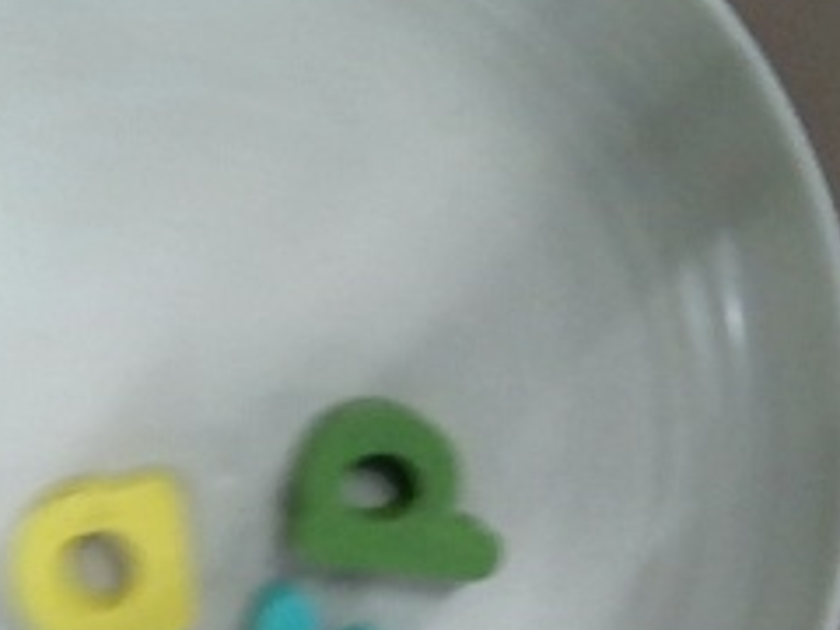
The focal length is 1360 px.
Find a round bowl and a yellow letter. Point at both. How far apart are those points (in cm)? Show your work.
Round bowl: pixel (103, 89), depth ≈ 18.2 cm
Yellow letter: pixel (96, 561), depth ≈ 19.9 cm
Difference in the image plane ≈ 6.4 cm
Depth difference = 19.9 - 18.2 = 1.7 cm
Distance = √(difference in the image plane² + depth difference²) = √(6.4² + 1.7²) = 6.6 cm
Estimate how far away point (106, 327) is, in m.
0.191
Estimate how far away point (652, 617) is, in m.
0.215
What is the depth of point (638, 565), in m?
0.213
